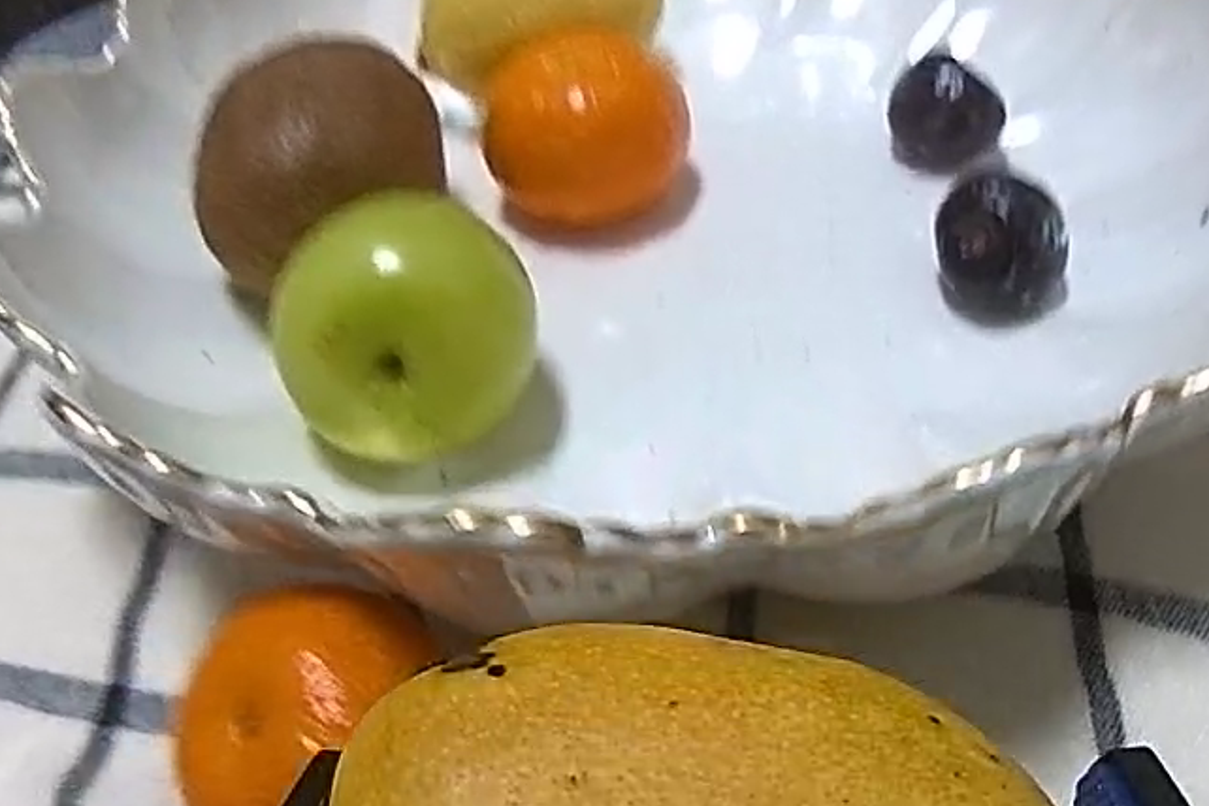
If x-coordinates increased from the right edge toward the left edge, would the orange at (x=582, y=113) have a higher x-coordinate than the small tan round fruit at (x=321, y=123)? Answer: No
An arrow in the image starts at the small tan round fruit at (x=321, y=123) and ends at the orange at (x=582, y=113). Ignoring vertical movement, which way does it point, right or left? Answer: Right
